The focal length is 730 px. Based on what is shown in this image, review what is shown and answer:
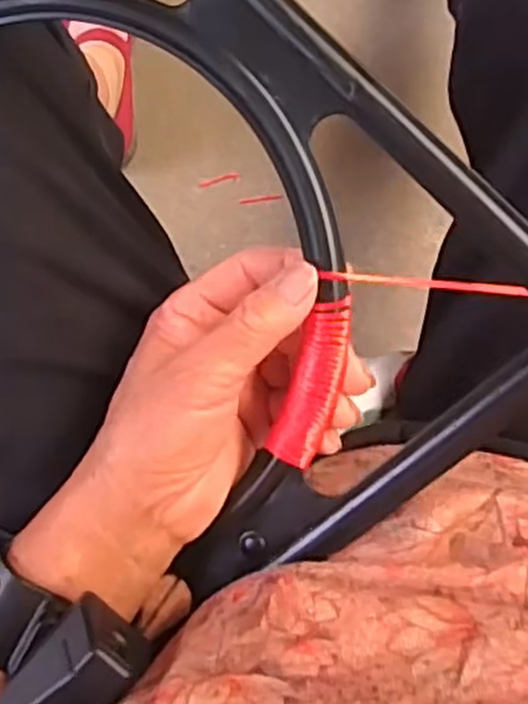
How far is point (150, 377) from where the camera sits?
291 mm

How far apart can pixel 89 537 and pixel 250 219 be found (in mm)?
587

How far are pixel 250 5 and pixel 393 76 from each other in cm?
61.4

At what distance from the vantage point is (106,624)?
0.263 meters

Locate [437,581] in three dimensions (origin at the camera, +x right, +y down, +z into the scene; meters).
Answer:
(0.056, 0.076, 0.273)

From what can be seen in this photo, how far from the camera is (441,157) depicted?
0.896ft

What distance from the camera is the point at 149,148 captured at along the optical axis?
0.821m

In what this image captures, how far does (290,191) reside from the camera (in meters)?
0.288

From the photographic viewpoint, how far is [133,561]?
306 mm

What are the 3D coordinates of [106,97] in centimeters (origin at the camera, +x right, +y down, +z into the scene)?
(-16.3, -26.2, 70.5)

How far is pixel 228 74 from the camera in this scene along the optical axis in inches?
11.19

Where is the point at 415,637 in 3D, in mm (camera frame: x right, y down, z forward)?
(44, 87, 252)

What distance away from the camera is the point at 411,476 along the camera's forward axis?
0.982 feet

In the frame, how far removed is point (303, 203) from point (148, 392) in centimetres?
9.6

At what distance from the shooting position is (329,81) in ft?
0.903
